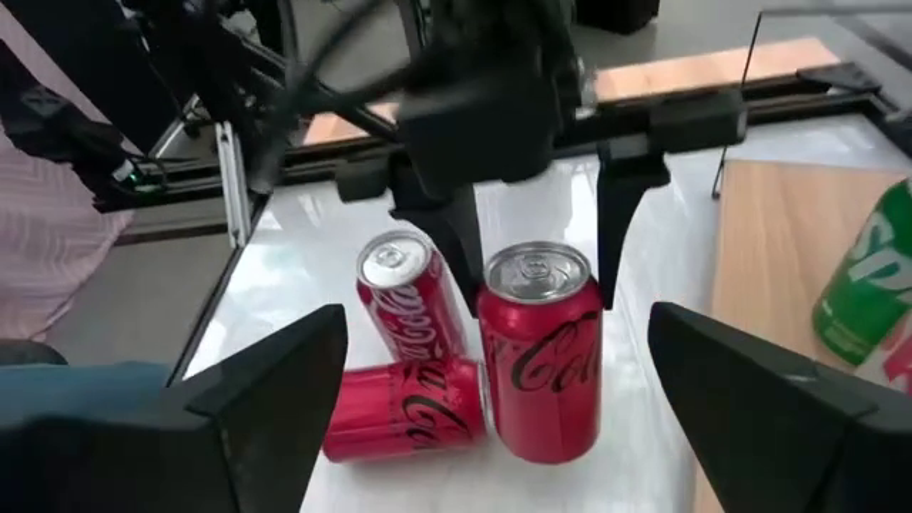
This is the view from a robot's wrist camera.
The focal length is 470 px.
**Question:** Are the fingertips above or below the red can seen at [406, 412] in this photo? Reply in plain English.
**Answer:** The fingertips appear above the red can seen at [406, 412] in the photo.

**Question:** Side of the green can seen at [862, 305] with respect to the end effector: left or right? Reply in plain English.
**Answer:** Confirmed: right.

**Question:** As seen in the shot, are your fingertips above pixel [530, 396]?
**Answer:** Yes.

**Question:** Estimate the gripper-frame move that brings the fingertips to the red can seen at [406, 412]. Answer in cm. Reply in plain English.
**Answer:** The TCP reaches the red can seen at [406, 412] after a tool-frame translation of 4 centimetres left, 15 centimetres down and 16 centimetres forward.

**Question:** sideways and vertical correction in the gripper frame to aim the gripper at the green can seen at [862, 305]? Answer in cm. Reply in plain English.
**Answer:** Aligning the claw with the green can seen at [862, 305] in gripper coordinates takes 22 centimetres right and 6 centimetres down.

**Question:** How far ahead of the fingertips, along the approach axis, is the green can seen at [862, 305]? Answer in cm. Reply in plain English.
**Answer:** About 14 centimetres, forward only.

